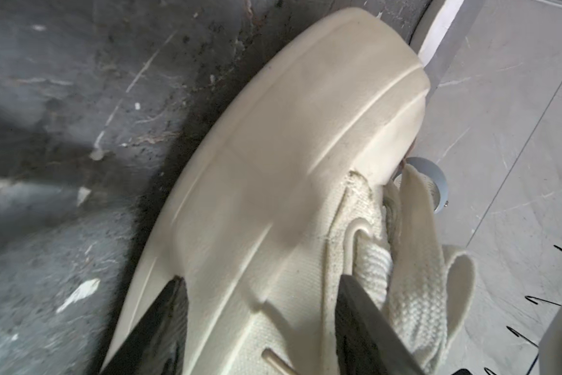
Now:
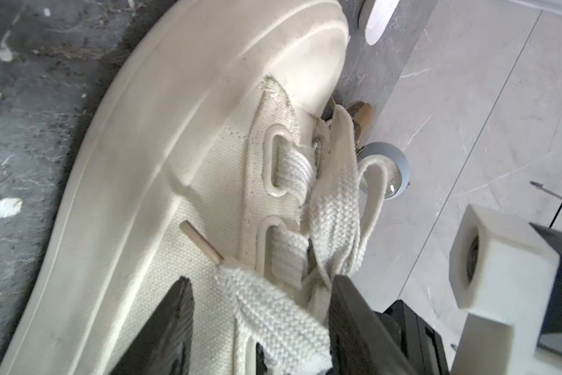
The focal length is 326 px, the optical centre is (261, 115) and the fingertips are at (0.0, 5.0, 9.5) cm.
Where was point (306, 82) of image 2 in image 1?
[387, 163]
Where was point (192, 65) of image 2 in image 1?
[271, 165]
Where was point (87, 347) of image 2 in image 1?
out of view
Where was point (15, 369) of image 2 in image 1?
out of view
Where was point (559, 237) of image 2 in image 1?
out of view
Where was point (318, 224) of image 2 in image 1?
[401, 324]
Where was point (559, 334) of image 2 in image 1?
out of view
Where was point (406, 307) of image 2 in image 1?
out of view
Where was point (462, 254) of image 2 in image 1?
[557, 354]
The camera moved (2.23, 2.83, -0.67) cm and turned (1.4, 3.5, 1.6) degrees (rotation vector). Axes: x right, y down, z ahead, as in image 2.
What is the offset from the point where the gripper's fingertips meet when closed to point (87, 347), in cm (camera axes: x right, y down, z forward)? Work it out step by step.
In image 1: out of view, so can't triangulate
Estimated depth ~ 10.4 cm
Right of the camera ~ -5.6 cm
Down from the camera ~ 6.9 cm
From the fingertips = (right, down, depth) - fingertips = (-5.6, 6.9, 10.4) - (0.0, 5.0, 9.5) = (-5.6, 1.9, 0.9) cm
Between the fingers? no
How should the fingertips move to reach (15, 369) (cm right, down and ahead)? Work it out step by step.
In image 1: out of view, so can't triangulate
Estimated depth ~ 12.4 cm
Right of the camera ~ -9.4 cm
Down from the camera ~ 9.1 cm
From the fingertips = (right, down, depth) - fingertips = (-9.4, 9.1, 12.4) - (0.0, 5.0, 9.5) = (-9.4, 4.1, 2.9) cm
Between the fingers? no
